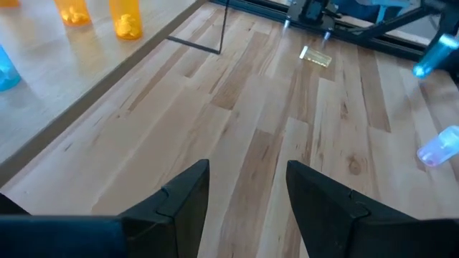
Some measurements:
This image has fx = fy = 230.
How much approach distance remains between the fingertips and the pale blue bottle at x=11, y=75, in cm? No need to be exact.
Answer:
It's 5 centimeters.
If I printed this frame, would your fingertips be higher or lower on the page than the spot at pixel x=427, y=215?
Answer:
The fingertips are higher in the frame.
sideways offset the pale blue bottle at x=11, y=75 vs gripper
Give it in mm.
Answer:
Probably 151 millimeters to the left.
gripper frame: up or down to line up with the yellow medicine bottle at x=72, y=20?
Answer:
It's up in the gripper's frame.
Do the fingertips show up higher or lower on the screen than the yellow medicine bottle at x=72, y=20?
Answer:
The fingertips are lower in the image.
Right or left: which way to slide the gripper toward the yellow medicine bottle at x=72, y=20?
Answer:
Left, as far as I can tell.
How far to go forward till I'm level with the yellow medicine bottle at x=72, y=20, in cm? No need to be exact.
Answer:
Looks like 13 centimeters.
